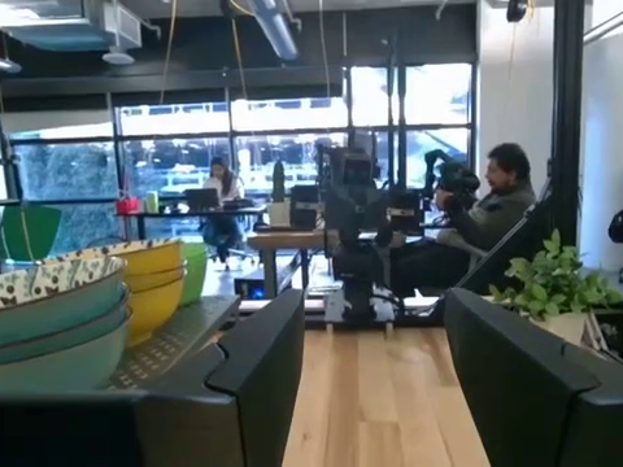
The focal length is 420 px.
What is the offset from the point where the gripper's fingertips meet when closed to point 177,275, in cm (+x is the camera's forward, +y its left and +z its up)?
(26.4, 13.3, -1.7)

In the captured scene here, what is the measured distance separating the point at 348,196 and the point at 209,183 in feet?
11.913

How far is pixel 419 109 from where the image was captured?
3760mm

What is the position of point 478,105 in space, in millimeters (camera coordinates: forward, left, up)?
(3566, -1451, 1112)

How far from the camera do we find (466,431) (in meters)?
0.435

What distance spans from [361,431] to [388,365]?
16.5cm

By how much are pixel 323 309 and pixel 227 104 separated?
3.510 m

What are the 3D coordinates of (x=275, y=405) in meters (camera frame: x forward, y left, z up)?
(0.079, 0.007, -0.032)

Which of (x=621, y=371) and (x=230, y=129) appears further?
(x=230, y=129)

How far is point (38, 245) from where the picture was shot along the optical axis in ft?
13.994

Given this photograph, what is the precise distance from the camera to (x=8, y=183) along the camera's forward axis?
13.403ft

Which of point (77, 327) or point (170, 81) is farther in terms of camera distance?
point (170, 81)

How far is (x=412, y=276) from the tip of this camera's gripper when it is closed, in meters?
2.215

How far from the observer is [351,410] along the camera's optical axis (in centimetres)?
49.3

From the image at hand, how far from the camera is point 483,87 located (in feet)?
11.606

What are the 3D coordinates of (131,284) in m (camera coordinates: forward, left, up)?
(0.337, 0.140, -0.040)

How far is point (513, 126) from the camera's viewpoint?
351.9cm

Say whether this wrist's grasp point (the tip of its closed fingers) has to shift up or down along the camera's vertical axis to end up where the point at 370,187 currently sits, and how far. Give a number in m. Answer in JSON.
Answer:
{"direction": "up", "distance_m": 0.087}

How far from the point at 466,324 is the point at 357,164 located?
0.553 meters

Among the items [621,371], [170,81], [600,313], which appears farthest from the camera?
[170,81]

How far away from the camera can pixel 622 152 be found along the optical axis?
2.975 meters

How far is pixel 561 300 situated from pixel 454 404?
0.213 meters

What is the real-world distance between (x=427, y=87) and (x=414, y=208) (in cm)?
347.6

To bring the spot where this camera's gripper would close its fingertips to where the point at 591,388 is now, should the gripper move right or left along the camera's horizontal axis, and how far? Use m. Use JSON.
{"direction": "right", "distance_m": 0.022}

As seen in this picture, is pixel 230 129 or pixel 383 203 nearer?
pixel 383 203

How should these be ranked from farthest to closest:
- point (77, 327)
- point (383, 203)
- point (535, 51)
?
1. point (535, 51)
2. point (383, 203)
3. point (77, 327)

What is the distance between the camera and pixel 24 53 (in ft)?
13.449
